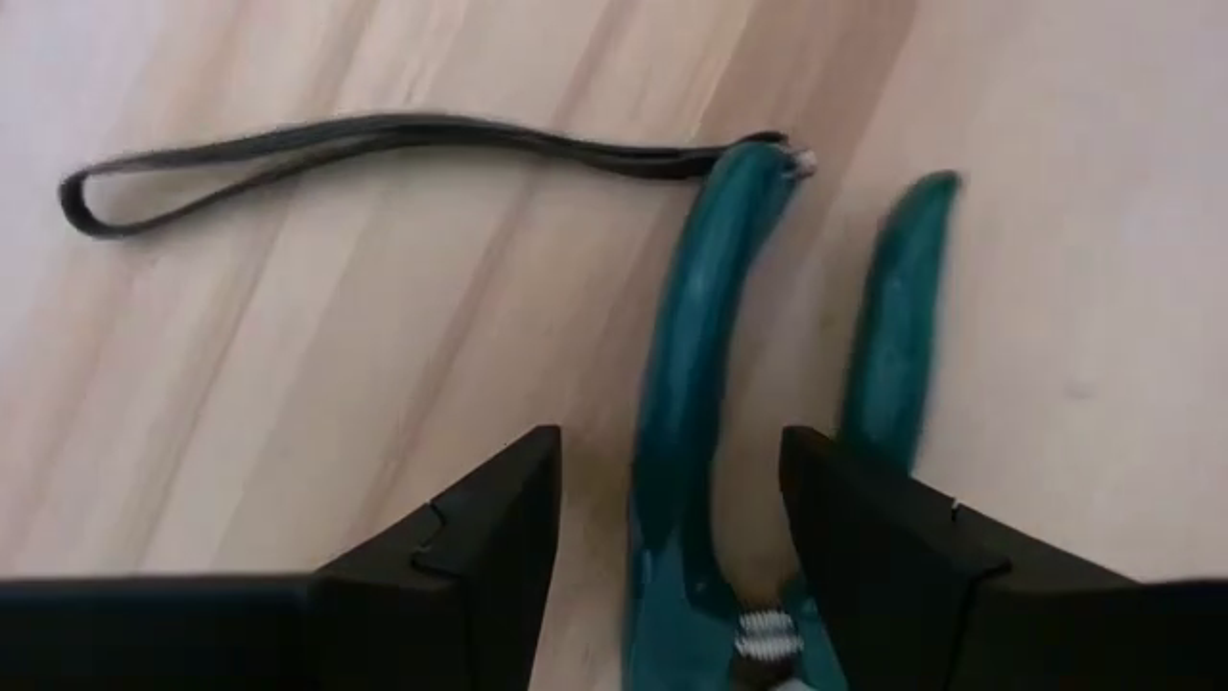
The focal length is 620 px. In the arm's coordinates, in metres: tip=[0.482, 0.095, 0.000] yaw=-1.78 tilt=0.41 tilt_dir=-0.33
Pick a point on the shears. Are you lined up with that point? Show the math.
Shears: at (714, 384)
Going straight down, the gripper lands at: (676, 459)
Gap right in the picture ≈ 0.004 m
Gap up in the picture ≈ 0.013 m
Picture right, in the arm's axes = (cos(yaw), sin(yaw)) = (cos(-1.78), sin(-1.78)) = (-0.208, -0.978)
Picture up, in the arm's axes = (-sin(yaw), cos(yaw)) = (0.978, -0.208)
Move = gap right × picture right + gap up × picture up = 0.004 × (-0.208, -0.978) + 0.013 × (0.978, -0.208) = (0.012, -0.007) m
Goal = tip + move = (0.482, 0.095) + (0.012, -0.007) = (0.494, 0.088) m
Length of the move = √(0.012² + (-0.007)²) = 0.014 m
Lined up (within 0.02 m)? 0.014 < 0.02, so yes
